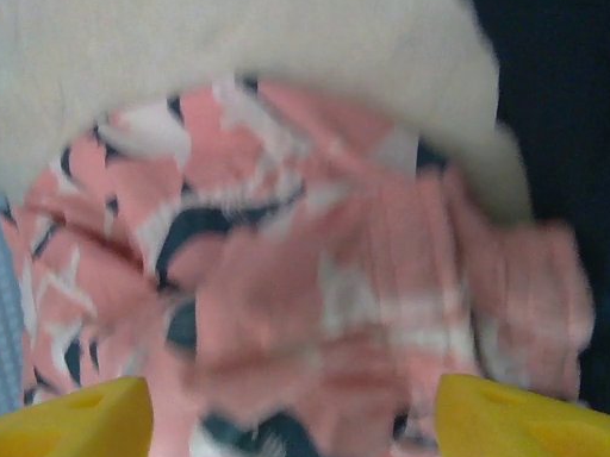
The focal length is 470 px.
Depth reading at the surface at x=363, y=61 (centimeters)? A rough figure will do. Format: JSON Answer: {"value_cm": 22}
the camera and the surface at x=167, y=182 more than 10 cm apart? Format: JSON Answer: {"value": true}
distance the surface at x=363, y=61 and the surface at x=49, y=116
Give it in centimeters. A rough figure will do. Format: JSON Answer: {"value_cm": 29}
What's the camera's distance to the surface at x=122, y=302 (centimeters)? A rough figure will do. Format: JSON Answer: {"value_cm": 30}
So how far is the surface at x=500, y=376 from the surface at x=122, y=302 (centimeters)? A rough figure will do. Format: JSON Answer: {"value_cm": 23}
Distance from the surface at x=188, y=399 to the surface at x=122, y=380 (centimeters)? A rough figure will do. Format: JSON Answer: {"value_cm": 6}
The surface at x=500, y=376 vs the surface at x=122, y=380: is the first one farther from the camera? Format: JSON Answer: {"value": true}
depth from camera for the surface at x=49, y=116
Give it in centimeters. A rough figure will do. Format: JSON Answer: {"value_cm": 38}
